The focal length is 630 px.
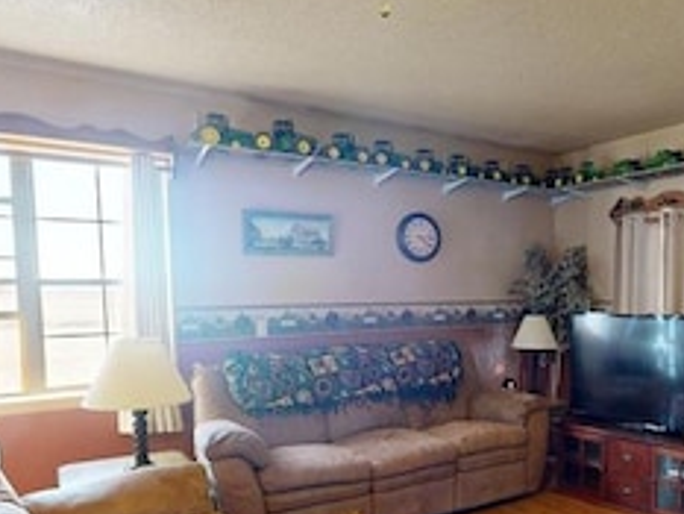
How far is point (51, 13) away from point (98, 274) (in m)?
1.35

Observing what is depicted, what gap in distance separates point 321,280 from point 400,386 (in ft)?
2.76

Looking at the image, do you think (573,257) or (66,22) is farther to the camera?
(573,257)

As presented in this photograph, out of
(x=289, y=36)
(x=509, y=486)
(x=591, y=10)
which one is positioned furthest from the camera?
(x=509, y=486)

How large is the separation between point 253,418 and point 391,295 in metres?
1.27

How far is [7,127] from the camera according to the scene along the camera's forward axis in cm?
352

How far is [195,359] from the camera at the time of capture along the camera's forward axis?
3.79 m

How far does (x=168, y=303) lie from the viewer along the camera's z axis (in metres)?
3.69

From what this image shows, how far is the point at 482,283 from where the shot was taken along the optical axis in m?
4.64

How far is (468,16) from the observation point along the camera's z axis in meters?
2.58

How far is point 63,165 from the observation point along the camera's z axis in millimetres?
3754

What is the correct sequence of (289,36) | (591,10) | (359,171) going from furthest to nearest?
(359,171), (289,36), (591,10)

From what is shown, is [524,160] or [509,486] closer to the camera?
[509,486]

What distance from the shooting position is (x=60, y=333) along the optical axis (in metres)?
3.70

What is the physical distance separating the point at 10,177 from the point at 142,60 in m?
0.89

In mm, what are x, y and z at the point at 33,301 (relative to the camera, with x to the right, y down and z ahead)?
(-1445, 267, 3659)

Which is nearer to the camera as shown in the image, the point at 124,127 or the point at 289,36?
the point at 289,36

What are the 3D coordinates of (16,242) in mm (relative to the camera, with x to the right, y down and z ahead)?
(-1503, -25, 3663)

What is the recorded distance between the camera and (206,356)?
3815mm

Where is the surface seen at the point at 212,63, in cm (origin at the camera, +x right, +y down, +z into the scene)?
(-53, -89, 340)

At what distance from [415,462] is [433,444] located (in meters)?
0.16

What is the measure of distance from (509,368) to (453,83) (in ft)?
7.13

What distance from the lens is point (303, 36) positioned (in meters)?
2.95
